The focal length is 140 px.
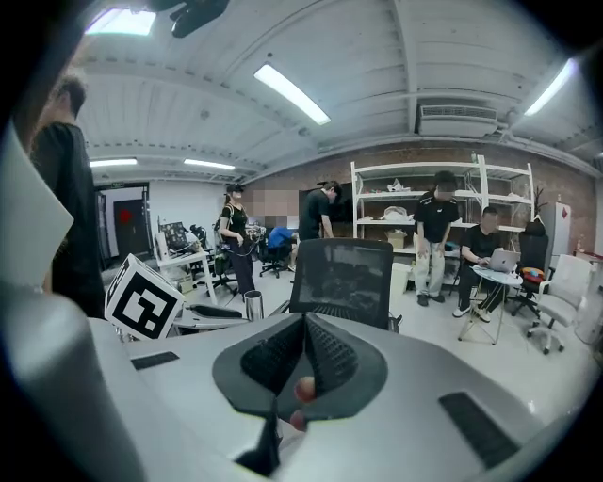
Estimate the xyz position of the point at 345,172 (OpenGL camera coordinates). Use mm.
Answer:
(937, 1641, -3009)

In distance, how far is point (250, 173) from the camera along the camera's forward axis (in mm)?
4681

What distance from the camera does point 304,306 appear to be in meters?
0.735

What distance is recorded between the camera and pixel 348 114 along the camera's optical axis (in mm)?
2029

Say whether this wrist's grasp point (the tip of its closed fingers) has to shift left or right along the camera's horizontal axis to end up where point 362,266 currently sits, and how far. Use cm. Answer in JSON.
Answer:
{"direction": "right", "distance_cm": 28.6}

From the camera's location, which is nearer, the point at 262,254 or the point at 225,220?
the point at 225,220

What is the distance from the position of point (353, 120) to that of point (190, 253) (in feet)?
11.802

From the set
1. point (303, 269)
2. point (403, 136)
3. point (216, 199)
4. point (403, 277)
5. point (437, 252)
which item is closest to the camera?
point (303, 269)

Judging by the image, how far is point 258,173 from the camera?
4.515 m

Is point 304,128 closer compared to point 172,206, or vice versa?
point 304,128

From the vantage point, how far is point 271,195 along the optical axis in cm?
434.7

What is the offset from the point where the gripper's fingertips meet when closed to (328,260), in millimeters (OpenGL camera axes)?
(134, -33, -639)

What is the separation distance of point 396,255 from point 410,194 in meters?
1.185

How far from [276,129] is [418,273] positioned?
362.7 cm

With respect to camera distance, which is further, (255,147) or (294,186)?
(294,186)

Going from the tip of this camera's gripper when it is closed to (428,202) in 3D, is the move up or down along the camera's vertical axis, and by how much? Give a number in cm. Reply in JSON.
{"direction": "up", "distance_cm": 55.1}

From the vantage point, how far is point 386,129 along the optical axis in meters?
2.357

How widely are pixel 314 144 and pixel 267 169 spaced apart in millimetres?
1908

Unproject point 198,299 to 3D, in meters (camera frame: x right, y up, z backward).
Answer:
(-1.744, -0.916, -1.946)

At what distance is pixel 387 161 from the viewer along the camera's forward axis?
2475 millimetres

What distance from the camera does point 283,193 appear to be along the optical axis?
160.57 inches

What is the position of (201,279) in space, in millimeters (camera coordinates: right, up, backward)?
(-2202, -746, -2618)

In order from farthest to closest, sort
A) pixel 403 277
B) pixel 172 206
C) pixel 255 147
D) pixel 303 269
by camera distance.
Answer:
pixel 172 206 → pixel 255 147 → pixel 403 277 → pixel 303 269

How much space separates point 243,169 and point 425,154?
517.5cm

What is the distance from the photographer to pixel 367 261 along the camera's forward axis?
0.649 m

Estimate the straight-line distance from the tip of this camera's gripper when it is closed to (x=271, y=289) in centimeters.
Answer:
250.5

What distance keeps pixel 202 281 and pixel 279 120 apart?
339.3cm
